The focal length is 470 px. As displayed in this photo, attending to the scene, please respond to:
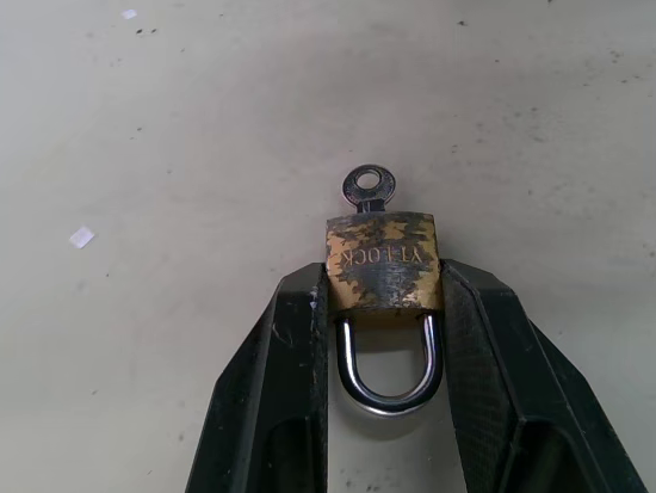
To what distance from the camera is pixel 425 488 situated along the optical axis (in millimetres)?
89

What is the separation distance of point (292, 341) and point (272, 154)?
0.220 feet

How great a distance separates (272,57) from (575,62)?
0.09 metres

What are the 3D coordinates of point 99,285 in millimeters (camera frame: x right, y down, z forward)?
(-56, 10, 116)

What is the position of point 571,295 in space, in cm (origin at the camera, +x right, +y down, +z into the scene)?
(5.3, 1.1, 10.0)

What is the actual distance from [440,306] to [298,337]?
0.101 feet

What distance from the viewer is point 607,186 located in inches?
4.29

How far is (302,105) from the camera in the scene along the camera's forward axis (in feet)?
0.43

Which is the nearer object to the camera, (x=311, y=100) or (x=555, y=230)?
(x=555, y=230)

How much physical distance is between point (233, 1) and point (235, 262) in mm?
94

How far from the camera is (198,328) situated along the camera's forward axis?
4.25 inches

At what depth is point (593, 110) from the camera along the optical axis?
0.387 feet

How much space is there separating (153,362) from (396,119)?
0.279 ft

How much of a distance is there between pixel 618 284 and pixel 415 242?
0.153 ft

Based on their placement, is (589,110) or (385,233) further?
(589,110)

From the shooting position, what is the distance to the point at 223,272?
113 millimetres

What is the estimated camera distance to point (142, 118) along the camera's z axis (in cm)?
13.6

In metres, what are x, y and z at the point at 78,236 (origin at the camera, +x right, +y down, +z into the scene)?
(-0.065, -0.002, 0.122)

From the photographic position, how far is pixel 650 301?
9.7 cm

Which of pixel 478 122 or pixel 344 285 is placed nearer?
pixel 344 285

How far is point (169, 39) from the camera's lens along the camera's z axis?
150 millimetres
